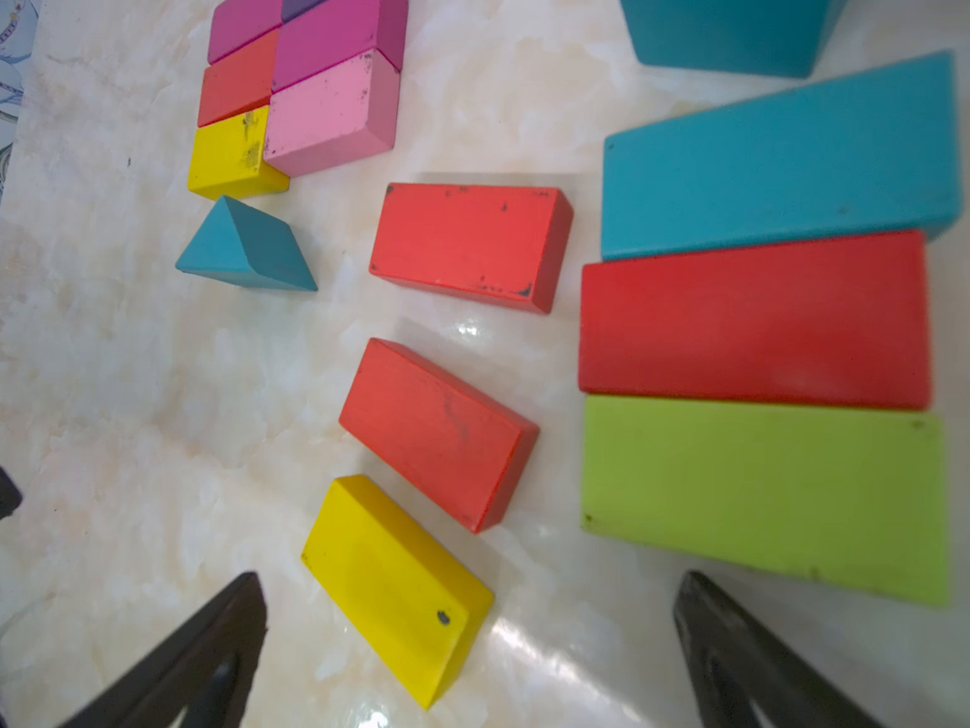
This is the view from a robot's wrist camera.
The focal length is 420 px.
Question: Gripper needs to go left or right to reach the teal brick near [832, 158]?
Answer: right

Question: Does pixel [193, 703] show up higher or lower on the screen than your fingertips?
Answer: lower

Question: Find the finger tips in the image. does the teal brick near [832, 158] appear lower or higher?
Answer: higher

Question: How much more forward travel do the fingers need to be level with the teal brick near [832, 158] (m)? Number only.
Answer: 0.028

